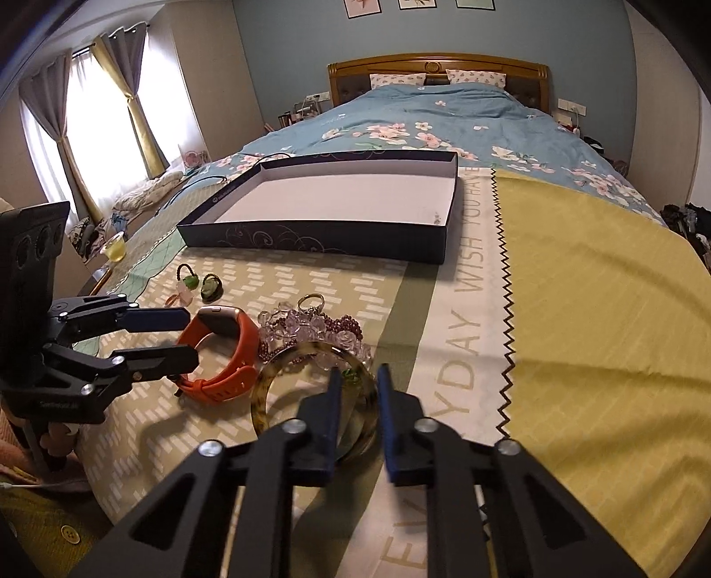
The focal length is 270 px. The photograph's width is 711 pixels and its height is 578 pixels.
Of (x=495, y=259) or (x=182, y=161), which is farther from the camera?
(x=182, y=161)

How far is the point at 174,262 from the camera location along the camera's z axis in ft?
0.874

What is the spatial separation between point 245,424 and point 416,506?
0.095 meters

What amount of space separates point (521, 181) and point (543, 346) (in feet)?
0.748

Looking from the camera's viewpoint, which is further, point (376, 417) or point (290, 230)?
point (290, 230)

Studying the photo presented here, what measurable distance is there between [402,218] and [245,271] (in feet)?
0.484

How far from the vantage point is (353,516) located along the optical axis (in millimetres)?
90

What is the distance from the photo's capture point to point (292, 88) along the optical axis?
198.0cm

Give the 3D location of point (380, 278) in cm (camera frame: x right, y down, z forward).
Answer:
(1.6, -2.0, 18.8)

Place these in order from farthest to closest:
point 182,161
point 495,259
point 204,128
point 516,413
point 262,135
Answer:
1. point 262,135
2. point 182,161
3. point 204,128
4. point 495,259
5. point 516,413

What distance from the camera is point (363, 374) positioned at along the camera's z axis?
12.0cm

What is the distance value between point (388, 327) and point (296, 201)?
21.8cm

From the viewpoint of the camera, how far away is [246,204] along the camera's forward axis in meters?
0.329

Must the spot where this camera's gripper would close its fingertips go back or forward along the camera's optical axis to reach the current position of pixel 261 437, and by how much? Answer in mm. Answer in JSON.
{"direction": "back", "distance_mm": 58}

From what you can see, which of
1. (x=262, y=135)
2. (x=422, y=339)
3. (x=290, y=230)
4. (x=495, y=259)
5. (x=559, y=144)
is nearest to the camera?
(x=422, y=339)

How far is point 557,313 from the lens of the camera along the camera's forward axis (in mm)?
140

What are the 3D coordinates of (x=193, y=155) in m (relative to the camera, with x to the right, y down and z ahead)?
(-1.535, -1.433, 1.939)

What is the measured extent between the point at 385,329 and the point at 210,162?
2672mm

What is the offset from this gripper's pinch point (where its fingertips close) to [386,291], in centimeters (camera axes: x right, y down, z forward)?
(1.8, -4.7, 4.9)

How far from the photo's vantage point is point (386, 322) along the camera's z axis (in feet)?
0.527

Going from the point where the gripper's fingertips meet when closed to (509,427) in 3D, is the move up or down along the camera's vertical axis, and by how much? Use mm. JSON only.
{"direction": "down", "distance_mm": 19}

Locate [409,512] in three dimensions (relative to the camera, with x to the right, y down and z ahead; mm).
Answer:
(21, 84, 87)

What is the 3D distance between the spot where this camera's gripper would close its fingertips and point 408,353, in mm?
32

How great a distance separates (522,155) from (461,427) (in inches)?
33.54

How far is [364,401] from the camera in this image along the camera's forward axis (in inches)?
4.74

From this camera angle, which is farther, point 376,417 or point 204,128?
point 204,128

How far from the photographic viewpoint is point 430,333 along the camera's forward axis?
14.9cm
